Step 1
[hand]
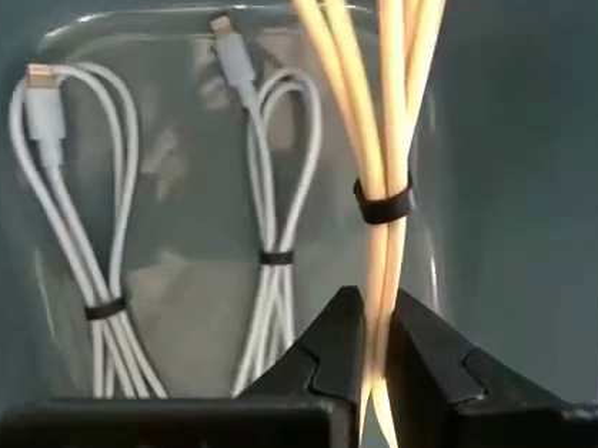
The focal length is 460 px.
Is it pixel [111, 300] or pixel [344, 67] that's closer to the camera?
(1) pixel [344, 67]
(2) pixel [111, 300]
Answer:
1
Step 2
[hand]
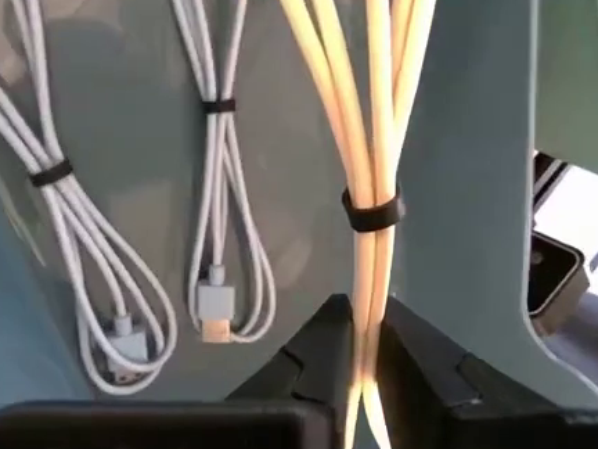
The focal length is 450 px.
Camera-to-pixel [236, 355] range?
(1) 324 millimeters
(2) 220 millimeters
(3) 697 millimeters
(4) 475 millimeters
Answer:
2
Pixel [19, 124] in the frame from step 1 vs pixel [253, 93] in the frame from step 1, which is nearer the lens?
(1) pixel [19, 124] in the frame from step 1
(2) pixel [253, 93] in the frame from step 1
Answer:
1
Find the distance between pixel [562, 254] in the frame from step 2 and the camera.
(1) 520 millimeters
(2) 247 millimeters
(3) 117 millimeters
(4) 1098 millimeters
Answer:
2
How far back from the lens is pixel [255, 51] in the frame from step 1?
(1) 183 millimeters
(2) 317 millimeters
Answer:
1
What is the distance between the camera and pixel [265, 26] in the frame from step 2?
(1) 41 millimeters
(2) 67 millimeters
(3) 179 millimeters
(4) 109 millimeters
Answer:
3
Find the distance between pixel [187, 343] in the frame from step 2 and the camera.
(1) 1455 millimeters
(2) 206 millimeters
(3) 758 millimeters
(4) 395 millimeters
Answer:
2
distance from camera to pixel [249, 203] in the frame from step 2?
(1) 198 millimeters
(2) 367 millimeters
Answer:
1
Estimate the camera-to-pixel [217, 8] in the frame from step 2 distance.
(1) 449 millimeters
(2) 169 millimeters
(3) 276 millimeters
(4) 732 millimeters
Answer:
2
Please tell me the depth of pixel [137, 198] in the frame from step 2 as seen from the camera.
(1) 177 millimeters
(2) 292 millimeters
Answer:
1
